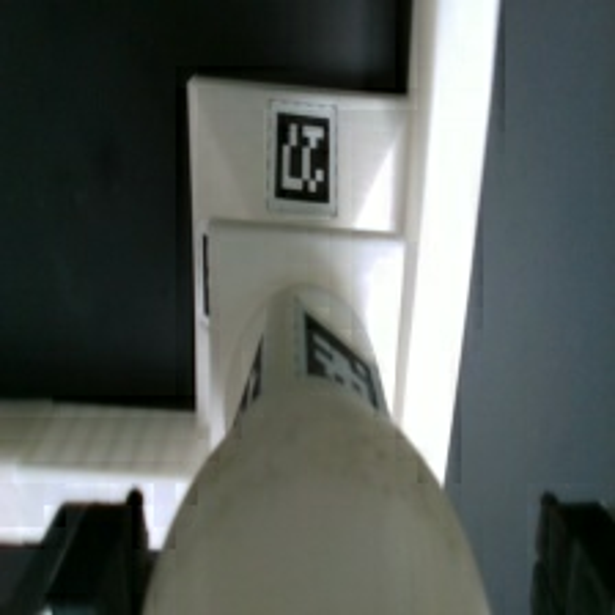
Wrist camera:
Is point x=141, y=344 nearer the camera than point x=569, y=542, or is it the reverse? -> point x=569, y=542
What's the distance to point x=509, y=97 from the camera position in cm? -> 17.9 cm
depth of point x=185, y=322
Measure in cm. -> 19.2 cm
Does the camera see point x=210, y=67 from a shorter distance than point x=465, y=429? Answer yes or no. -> yes
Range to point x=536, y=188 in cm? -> 18.8 cm
